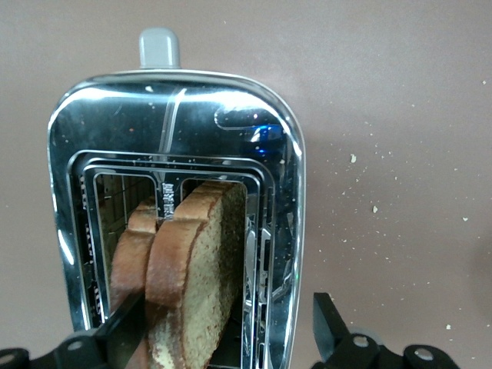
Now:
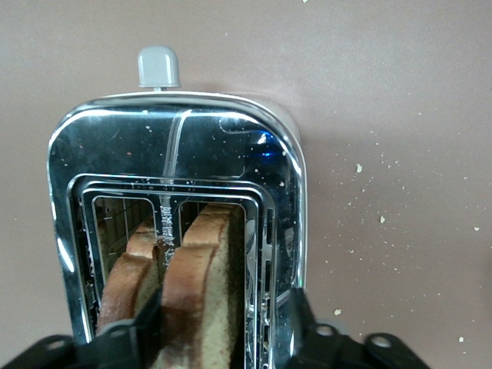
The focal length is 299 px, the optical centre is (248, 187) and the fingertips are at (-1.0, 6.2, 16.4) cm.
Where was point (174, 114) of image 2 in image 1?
[177, 91]
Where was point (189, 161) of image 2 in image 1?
[191, 137]
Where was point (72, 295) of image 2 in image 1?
[70, 274]
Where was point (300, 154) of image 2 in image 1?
[300, 135]
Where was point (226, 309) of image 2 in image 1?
[215, 287]
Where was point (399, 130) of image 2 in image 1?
[393, 121]
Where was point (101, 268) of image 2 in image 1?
[101, 246]
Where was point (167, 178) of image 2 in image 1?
[170, 155]
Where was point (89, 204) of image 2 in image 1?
[90, 181]
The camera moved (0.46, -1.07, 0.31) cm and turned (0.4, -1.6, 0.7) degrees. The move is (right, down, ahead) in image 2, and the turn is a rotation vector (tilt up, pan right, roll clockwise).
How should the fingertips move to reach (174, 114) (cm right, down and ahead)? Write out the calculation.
In image 1: (177, 91)
Lens distortion: small
Corrected for the turn = (177, 91) rotated by (-0.4, 1.6, -0.7) degrees = (185, 95)
Disparity in y = 95 - 114 = -19 px
Pixels from centre = 95 - 187 = -92 px
Depth = (focal length * move down - pixels from centre * move ahead) / disparity = (299 * (-1.07) - (-92) * 0.31) / (-19) = (-319.93 - (-28.52)) / (-19) = -291.41 / (-19) = 15.3 cm
Right of the camera = (x - centre x) * depth / focal length = (174 - 248) * 15.3 / 299 = -3.8 cm
Down from the camera = (y - centre y) * depth / focal length = (114 - 187) * 15.3 / 299 = -3.7 cm
Offset = (right, down, depth) - fingertips = (-3.8, -3.7, 15.3) - (-1.0, 6.2, 16.4) = (-2.8, -9.9, -1.1) cm
Between the fingers? no
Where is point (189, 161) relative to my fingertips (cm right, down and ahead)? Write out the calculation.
In image 1: (191, 137)
Lens distortion: small
Corrected for the turn = (191, 137) rotated by (-0.4, 1.6, -0.7) degrees = (199, 140)
Disparity in y = 140 - 161 = -21 px
Pixels from centre = 140 - 187 = -47 px
Depth = (focal length * move down - pixels from centre * move ahead) / disparity = (299 * (-1.07) - (-47) * 0.31) / (-21) = (-319.93 - (-14.57)) / (-21) = -305.36 / (-21) = 14.5 cm
Right of the camera = (x - centre x) * depth / focal length = (189 - 248) * 14.5 / 299 = -2.9 cm
Down from the camera = (y - centre y) * depth / focal length = (161 - 187) * 14.5 / 299 = -1.3 cm
Offset = (right, down, depth) - fingertips = (-2.9, -1.3, 14.5) - (-1.0, 6.2, 16.4) = (-1.9, -7.5, -1.9) cm
Between the fingers? no
